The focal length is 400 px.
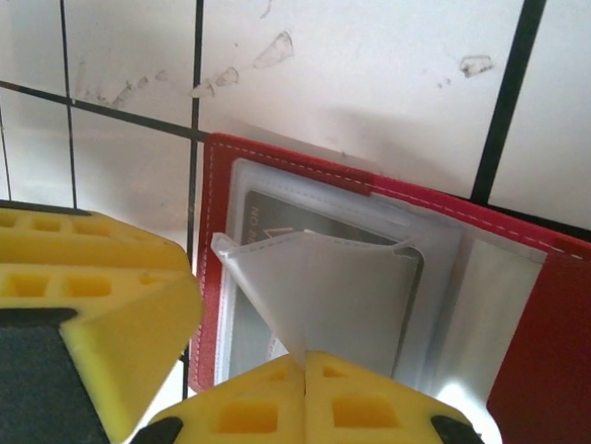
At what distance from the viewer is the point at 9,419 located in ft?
0.250

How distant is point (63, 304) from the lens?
0.265 feet

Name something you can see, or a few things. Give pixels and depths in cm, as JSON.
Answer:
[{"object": "card", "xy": [307, 218], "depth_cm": 11.5}]

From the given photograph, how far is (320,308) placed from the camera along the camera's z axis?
0.347 ft

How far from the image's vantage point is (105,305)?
84mm

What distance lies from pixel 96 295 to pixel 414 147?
0.084 metres

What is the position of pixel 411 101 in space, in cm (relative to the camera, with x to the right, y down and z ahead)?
(2.8, -2.9, 9.5)

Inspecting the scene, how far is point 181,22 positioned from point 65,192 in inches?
5.30

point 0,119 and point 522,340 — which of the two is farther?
point 0,119

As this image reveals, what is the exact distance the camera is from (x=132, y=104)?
166 millimetres

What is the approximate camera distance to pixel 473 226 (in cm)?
8.9

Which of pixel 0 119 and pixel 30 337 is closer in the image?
pixel 30 337

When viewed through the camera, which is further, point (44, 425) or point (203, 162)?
point (203, 162)

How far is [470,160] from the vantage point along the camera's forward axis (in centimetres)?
8.9

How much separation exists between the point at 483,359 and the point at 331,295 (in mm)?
39

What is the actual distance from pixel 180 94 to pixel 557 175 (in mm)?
122

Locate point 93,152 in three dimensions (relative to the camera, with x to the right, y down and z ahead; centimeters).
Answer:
(-9.9, -3.4, 19.5)

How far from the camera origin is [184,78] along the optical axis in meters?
0.143
